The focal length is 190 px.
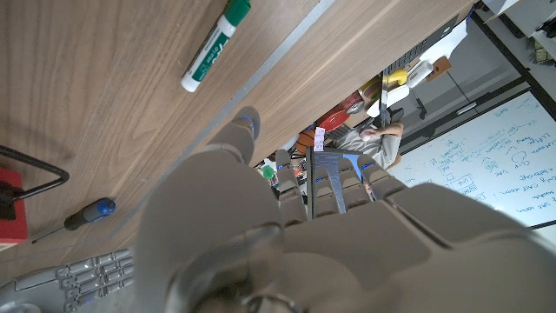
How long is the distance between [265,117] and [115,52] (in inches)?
10.03

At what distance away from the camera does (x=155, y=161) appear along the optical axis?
0.378 m

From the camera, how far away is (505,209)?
1.356 metres

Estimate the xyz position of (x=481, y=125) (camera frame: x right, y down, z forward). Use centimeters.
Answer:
(150.2, -27.5, 142.7)

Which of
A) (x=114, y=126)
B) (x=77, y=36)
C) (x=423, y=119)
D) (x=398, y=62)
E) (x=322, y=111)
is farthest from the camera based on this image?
(x=423, y=119)

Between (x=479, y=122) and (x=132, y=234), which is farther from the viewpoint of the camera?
(x=479, y=122)

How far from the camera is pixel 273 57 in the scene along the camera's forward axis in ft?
0.905

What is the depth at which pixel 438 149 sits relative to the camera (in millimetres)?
1563

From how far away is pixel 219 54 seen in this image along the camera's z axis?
0.775 feet

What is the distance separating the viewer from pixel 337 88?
0.427 m

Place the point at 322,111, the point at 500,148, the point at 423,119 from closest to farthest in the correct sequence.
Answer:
the point at 322,111 → the point at 500,148 → the point at 423,119

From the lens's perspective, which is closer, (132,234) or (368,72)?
(368,72)

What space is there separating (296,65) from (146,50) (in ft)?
0.669

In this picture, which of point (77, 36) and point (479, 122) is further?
point (479, 122)

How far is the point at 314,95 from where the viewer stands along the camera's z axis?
412 millimetres

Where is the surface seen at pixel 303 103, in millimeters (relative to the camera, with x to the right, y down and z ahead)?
(55, -126, 426)

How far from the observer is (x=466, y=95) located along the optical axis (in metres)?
1.689

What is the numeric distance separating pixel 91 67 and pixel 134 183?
291mm

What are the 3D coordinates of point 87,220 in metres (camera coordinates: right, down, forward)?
(-0.406, 0.106, 0.407)

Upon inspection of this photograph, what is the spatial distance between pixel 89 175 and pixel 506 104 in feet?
7.315

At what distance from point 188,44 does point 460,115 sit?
6.699 feet

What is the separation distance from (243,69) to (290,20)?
8.3 centimetres

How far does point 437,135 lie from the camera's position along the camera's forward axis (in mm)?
1617
